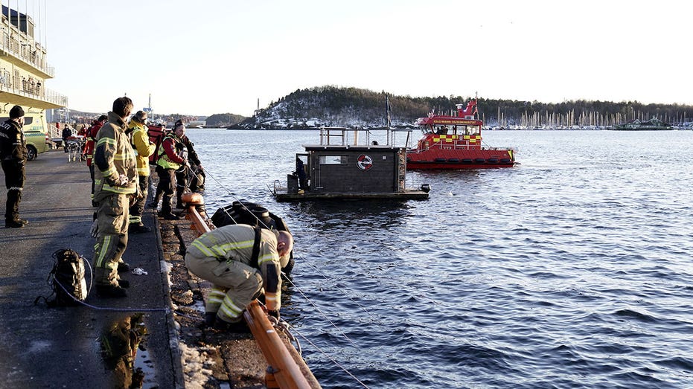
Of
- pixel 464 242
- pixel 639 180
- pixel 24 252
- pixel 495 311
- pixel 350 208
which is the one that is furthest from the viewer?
pixel 639 180

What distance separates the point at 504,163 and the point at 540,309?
35.2 metres

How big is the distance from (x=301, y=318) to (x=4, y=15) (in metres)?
39.1

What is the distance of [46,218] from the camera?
12.7 metres

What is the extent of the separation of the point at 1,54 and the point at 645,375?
37.4 m

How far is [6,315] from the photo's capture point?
682cm

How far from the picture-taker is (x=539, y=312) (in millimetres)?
12203

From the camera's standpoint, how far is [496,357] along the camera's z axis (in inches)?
390

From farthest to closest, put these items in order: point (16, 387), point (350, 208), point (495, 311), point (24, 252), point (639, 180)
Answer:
1. point (639, 180)
2. point (350, 208)
3. point (495, 311)
4. point (24, 252)
5. point (16, 387)

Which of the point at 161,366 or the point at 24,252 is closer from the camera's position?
the point at 161,366

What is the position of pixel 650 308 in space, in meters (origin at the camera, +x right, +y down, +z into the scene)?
(6.25, 2.34, 12.66)

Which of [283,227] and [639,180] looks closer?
[283,227]

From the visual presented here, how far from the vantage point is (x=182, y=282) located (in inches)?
365

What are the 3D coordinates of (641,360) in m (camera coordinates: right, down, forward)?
(4.77, 2.69, 9.98)

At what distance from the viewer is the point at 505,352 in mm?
10062

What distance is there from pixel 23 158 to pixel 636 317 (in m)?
11.9

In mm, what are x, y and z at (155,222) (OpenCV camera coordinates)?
(-3747, 542, 12133)

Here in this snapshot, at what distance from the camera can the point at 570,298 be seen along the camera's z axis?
13.2 metres

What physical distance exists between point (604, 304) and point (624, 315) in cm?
71

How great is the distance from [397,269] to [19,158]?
28.7ft

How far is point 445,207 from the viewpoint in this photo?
87.1 feet

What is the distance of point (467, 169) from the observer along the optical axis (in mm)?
45281
